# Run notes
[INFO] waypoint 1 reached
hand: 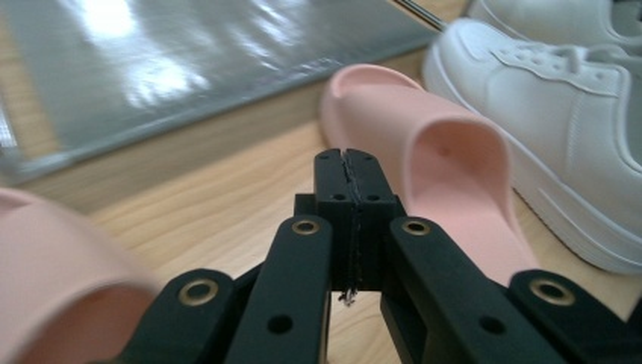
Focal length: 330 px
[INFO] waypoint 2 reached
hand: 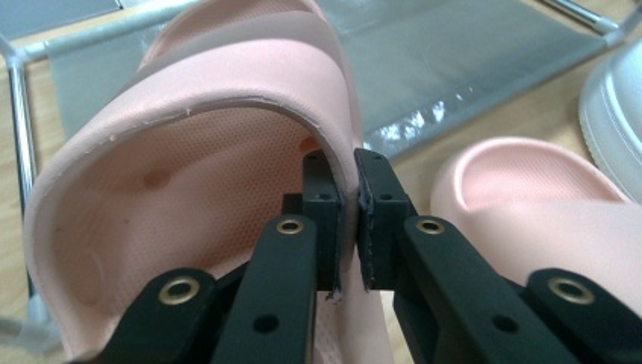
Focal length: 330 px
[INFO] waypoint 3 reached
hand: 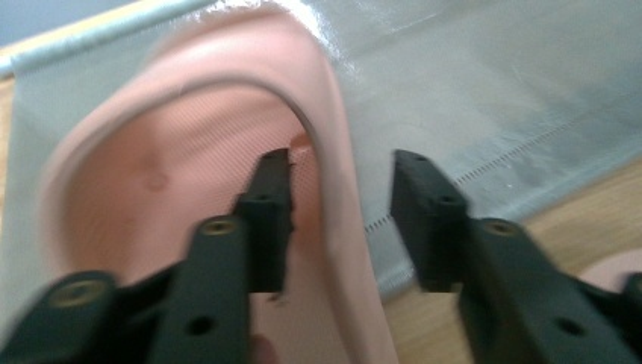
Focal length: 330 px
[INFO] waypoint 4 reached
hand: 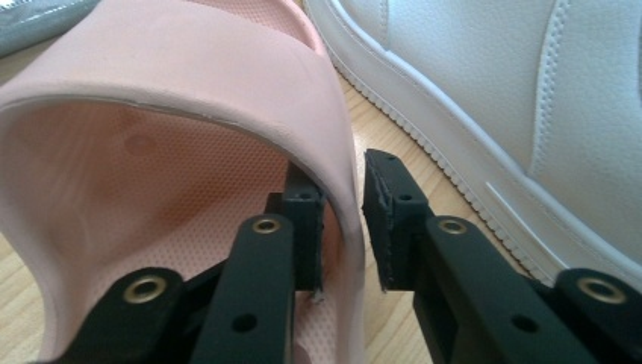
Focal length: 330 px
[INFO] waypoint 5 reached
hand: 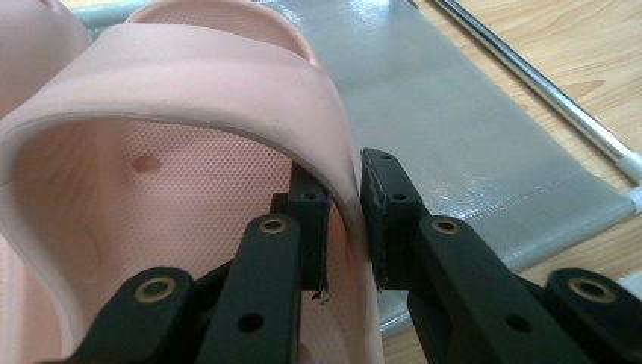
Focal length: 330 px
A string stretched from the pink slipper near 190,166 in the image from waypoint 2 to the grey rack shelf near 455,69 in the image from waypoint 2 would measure 0.23 metres.
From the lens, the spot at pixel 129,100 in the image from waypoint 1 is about 0.26 metres away.
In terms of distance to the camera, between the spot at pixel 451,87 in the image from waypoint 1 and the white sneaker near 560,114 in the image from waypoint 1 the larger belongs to the spot at pixel 451,87 in the image from waypoint 1.
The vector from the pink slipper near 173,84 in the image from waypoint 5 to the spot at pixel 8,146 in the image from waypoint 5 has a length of 0.04 metres.
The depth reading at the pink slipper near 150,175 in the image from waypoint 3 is 0.15 metres.
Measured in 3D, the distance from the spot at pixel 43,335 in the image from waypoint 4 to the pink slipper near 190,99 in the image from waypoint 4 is 0.09 metres.
